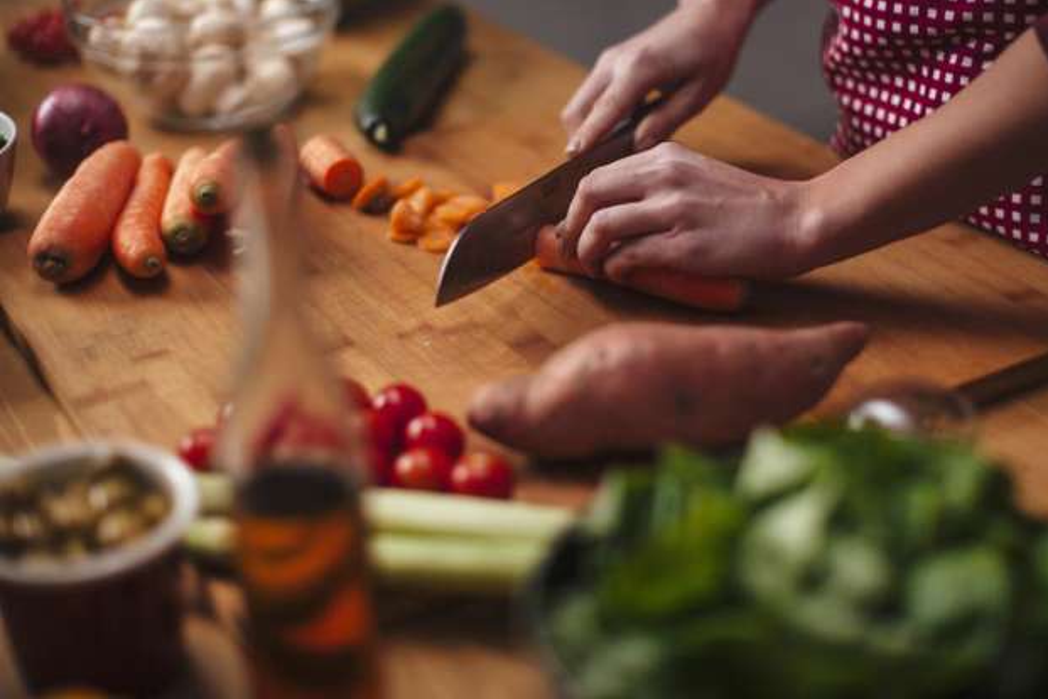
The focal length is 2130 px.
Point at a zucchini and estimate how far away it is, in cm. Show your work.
Location: (412, 78)
Edges: (368, 140), (459, 9)
Size in the image = √((459 - 368)² + (140 - 9)²) = 160 px
Actual size ≈ 12.7 cm
Depth = focal length · actual size / size in the image = 2130 · 12.7 / 160 = 169.1 cm
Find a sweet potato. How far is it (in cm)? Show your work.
Location: (664, 387)
Edges: (468, 417), (859, 350)
Size in the image = √((859 - 468)² + (417 - 350)²) = 397 px
Actual size ≈ 22.7 cm
Depth = focal length · actual size / size in the image = 2130 · 22.7 / 397 = 121.8 cm
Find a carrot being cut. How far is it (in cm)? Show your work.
Location: (655, 279)
Edges: (535, 250), (745, 303)
Size in the image = √((745 - 535)² + (303 - 250)²) = 217 px
Actual size ≈ 14.0 cm
Depth = focal length · actual size / size in the image = 2130 · 14.0 / 217 = 137.4 cm
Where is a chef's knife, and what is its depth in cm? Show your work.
Location: (525, 216)
Edges: (436, 294), (660, 100)
Size in the image = √((660 - 436)² + (294 - 100)²) = 296 px
Actual size ≈ 19.6 cm
Depth = focal length · actual size / size in the image = 2130 · 19.6 / 296 = 141.0 cm
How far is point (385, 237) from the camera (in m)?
1.499
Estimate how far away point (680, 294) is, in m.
1.387
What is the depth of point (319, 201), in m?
1.554
